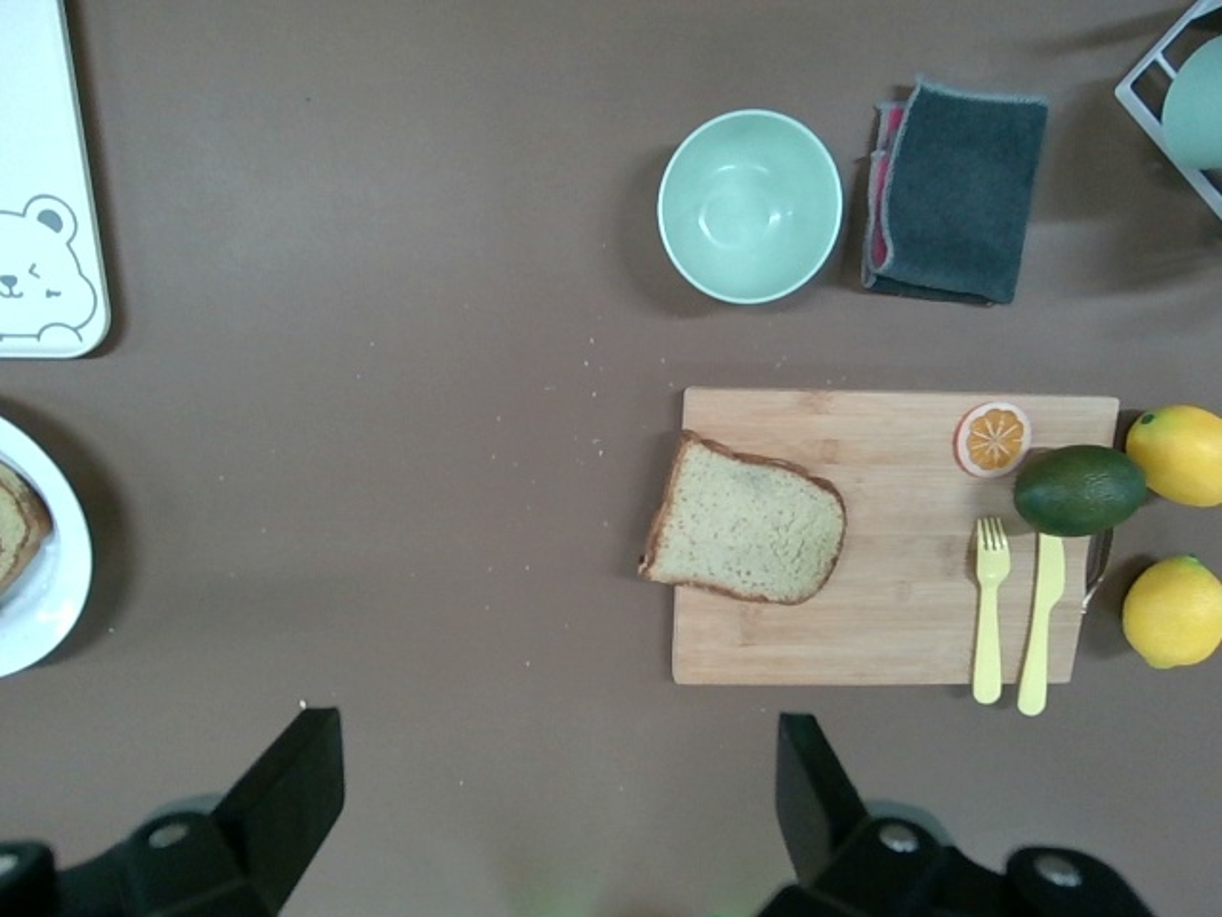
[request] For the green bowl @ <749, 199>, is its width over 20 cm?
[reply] No
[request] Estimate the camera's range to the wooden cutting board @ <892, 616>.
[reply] 58.6 cm
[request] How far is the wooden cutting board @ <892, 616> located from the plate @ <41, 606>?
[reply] 65.8 cm
